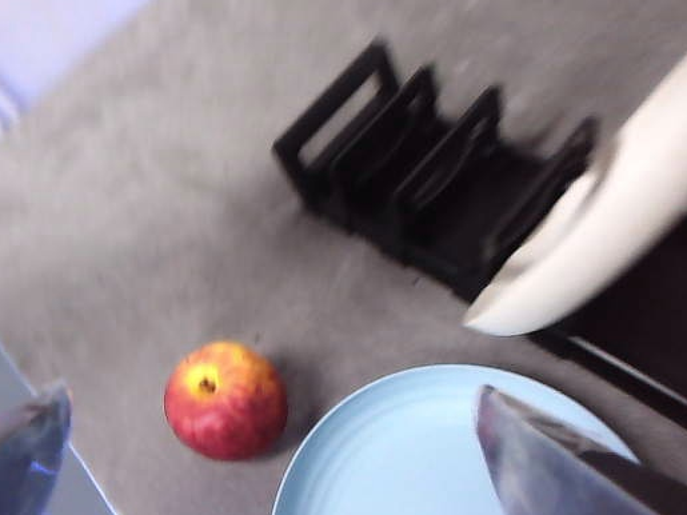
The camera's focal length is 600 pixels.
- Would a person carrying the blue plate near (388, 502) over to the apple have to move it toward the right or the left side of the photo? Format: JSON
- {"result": "left"}
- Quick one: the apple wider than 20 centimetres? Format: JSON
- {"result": false}
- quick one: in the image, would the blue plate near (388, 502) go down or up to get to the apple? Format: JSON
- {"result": "up"}
